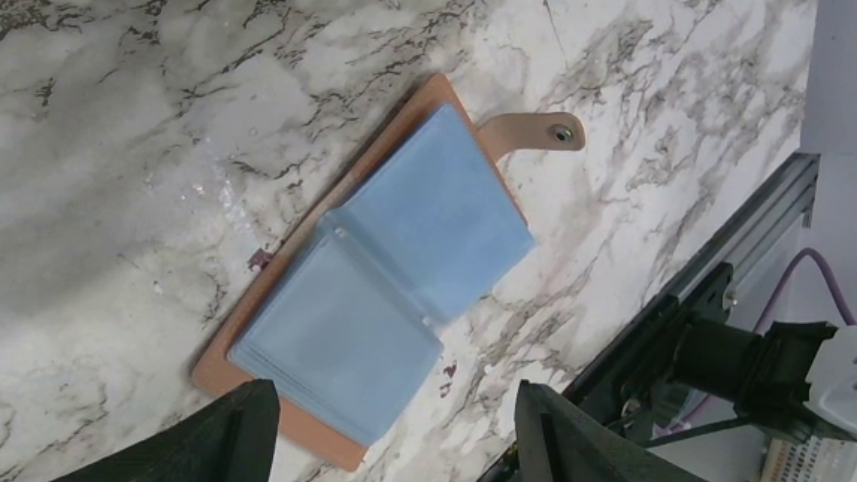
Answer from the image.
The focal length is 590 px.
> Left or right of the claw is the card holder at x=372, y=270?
Left.
